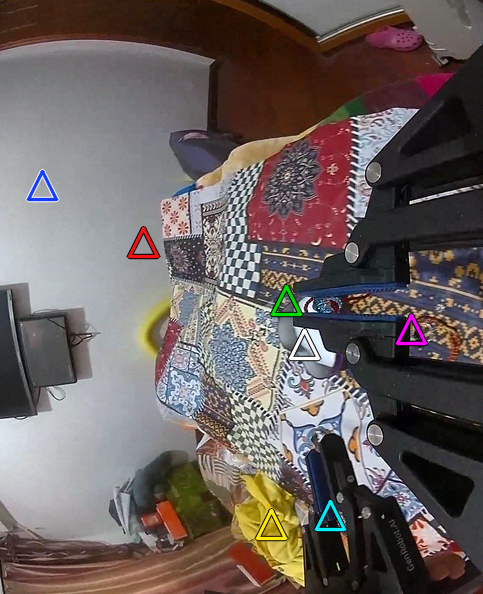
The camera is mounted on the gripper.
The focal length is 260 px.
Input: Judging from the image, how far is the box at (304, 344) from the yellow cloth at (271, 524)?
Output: About 0.594 m.
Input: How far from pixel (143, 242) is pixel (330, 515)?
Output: About 1.484 m.
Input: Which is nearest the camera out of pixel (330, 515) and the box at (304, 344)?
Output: Pixel (330, 515).
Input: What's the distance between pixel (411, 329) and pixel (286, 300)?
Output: About 0.177 m.
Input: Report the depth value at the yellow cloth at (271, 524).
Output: About 0.503 m.
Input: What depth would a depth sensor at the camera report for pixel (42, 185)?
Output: About 0.999 m.
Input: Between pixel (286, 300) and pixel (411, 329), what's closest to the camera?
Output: Pixel (411, 329).
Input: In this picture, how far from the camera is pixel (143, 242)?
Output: About 1.387 m.
